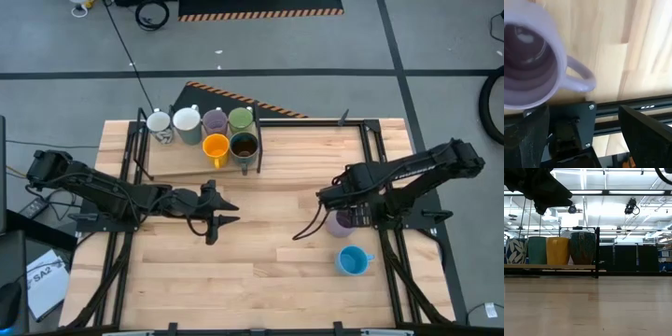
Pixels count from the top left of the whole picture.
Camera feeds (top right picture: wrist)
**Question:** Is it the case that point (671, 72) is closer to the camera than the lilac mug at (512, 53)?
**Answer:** No.

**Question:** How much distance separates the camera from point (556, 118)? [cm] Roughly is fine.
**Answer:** 25 cm.

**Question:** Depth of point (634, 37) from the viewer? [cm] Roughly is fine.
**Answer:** 25 cm.

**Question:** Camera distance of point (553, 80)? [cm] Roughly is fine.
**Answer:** 14 cm.

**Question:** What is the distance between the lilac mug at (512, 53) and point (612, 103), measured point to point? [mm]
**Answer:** 203 mm.

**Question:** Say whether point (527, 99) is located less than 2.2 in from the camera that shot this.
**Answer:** No.

